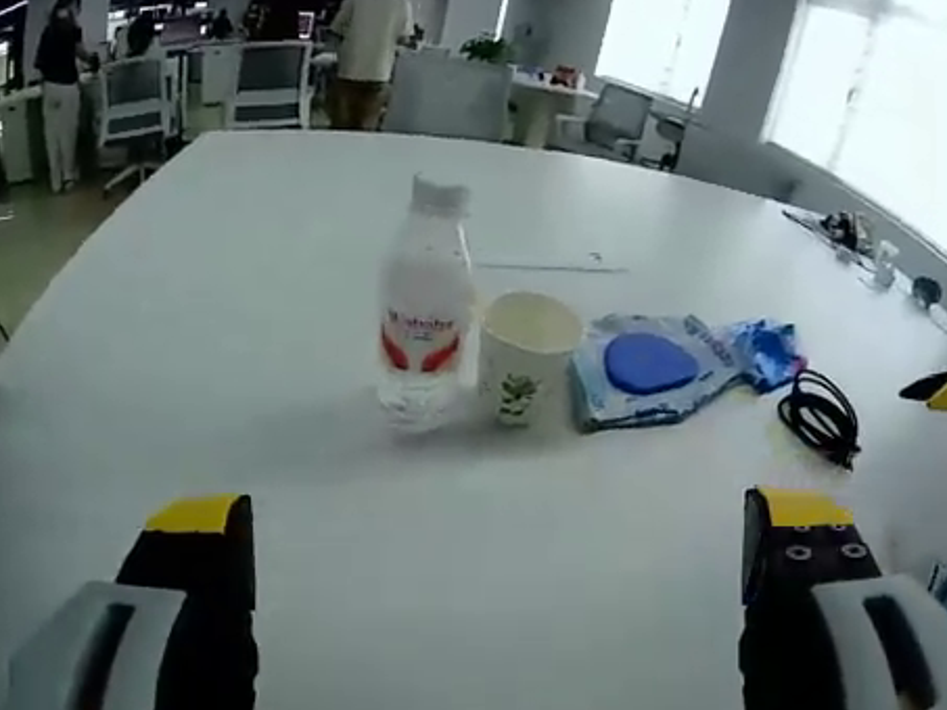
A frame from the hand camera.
> After rotating the photo 90 degrees clockwise, is the blue-and-white wipes packet at <603, 408> lower or higher than the white cap at <440, 199>?
Lower.
> A speaker who always confuses left and right asks for 'the right one' of the white cap at <440, 199> and the blue-and-white wipes packet at <603, 408> in this picture. Which do they actually want, the white cap at <440, 199> or the blue-and-white wipes packet at <603, 408>?
The white cap.
> Suppose the white cap at <440, 199> were placed in the paper cup's spot. Would it appear smaller in the camera image than it does now?
Yes.
